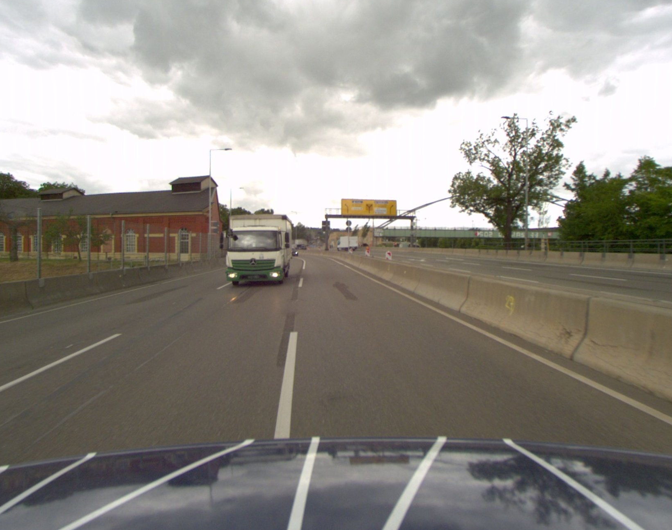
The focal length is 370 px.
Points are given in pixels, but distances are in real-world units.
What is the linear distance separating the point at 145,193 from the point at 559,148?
4766 cm

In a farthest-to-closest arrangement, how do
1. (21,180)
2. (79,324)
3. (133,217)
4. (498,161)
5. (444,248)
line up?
(21,180) > (444,248) > (498,161) > (133,217) > (79,324)

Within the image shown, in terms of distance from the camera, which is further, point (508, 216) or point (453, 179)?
point (453, 179)

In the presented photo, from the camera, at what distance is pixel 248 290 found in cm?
1507

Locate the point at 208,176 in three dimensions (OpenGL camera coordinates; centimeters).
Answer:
(-1540, 1059, -4329)

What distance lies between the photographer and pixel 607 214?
25215 millimetres

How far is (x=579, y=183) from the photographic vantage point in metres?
28.0

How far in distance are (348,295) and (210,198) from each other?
30806mm

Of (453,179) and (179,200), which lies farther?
(453,179)

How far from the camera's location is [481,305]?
778 cm

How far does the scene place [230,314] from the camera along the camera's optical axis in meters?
9.60

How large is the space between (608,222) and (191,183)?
39.2 meters

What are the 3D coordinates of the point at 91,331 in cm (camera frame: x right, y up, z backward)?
(-521, -142, -770)

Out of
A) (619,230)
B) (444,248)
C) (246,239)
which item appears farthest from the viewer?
(444,248)

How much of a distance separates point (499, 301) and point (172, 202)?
3896cm

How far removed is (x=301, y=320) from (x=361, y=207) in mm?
50678

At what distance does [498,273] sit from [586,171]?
1476 cm

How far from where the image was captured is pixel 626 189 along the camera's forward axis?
25.9 metres

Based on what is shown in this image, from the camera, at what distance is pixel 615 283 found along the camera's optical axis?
47.3 feet

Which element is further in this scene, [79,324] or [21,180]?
[21,180]

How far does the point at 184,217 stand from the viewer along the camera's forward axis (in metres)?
36.0

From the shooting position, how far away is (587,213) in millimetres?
25611

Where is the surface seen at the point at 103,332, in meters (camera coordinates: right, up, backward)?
(-4.97, -1.43, -7.73)
